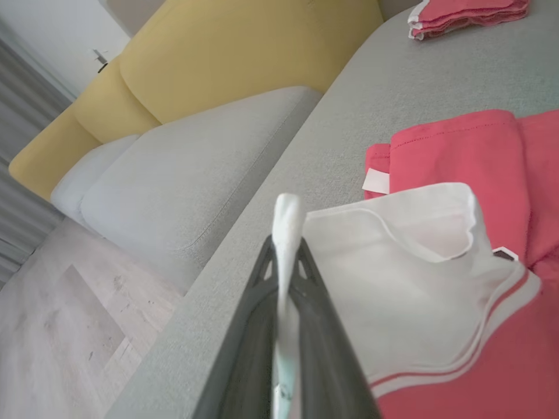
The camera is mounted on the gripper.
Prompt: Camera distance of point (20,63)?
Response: about 2623 mm

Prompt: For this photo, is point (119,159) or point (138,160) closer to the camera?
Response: point (138,160)

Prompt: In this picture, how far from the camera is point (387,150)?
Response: about 295 mm

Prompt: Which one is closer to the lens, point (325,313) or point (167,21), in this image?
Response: point (325,313)

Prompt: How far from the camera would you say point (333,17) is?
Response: about 667 mm

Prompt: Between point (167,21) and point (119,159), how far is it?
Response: about 624 mm

